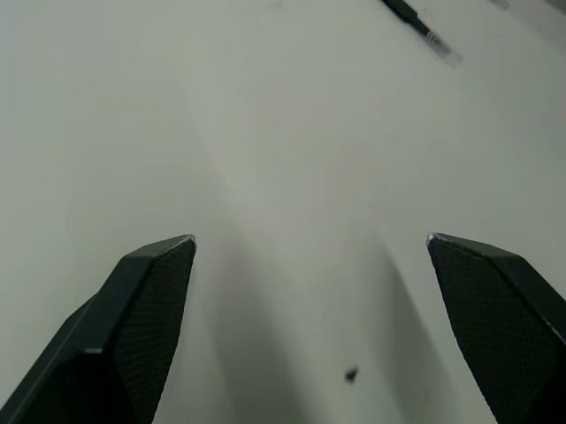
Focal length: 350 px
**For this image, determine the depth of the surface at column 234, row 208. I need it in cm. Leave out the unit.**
13.5

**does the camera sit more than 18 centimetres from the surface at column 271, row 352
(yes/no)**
no

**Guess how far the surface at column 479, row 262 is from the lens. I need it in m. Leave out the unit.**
0.076

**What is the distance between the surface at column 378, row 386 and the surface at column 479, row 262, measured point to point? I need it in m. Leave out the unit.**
0.054

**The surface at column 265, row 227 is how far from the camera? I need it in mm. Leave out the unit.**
132

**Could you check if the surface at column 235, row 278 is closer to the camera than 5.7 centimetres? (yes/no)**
no

